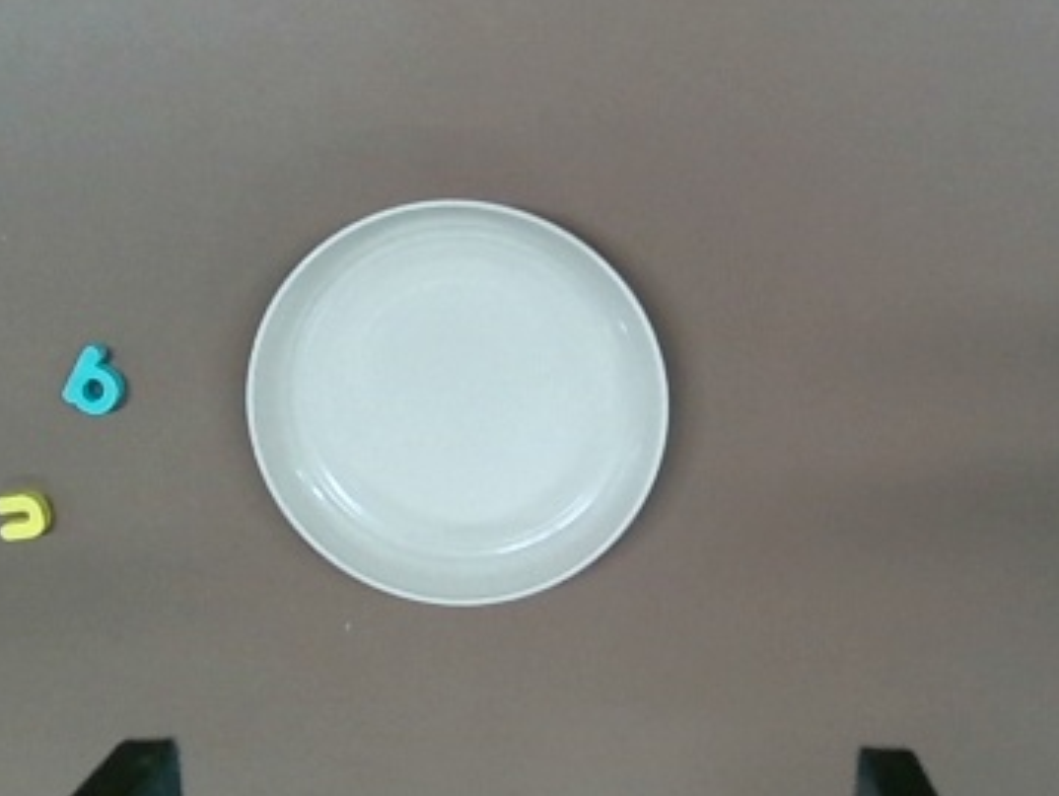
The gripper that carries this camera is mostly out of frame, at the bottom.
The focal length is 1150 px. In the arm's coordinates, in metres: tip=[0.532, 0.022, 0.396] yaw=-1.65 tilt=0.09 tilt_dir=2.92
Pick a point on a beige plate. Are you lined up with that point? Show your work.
Beige plate: at (457, 400)
Spot straight below the gripper: (584, 318)
Offset right in the picture: about -0.062 m
Offset up in the picture: about -0.041 m
Picture right, in the arm's axes = (cos(yaw), sin(yaw)) = (cos(-1.65), sin(-1.65)) = (-0.079, -0.997)
Picture up, in the arm's axes = (-sin(yaw), cos(yaw)) = (0.997, -0.079)
Move = offset right * picture right + offset up * picture up = -0.062 * (-0.079, -0.997) + (-0.041) * (0.997, -0.079) = (-0.036, 0.065) m
Target = tip + move = (0.532, 0.022) + (-0.036, 0.065) = (0.496, 0.087) m
Length of the move = sqrt((-0.036)^2 + 0.065^2) = 0.074 m
Lined up (within 0.02 m)? 0.074 >= 0.02, so no
